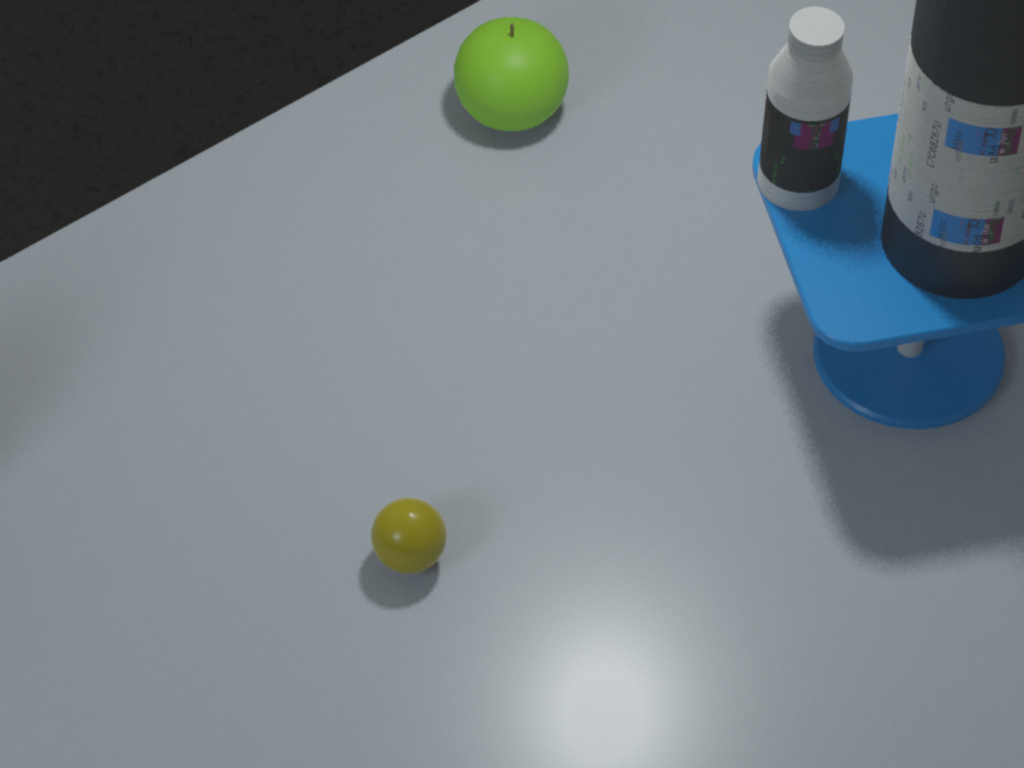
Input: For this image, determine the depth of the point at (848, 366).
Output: Somewhere near 1.94 metres.
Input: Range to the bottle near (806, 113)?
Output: 1.80 metres or so.
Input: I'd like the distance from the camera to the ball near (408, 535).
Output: Close to 1.82 metres.
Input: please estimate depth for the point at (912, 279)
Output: I'd estimate 1.83 metres.
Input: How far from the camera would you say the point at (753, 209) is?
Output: 2.03 metres or so.
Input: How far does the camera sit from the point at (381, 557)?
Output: The camera is 1.84 metres from the point at (381, 557).
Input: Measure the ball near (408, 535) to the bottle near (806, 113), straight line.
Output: 0.32 metres
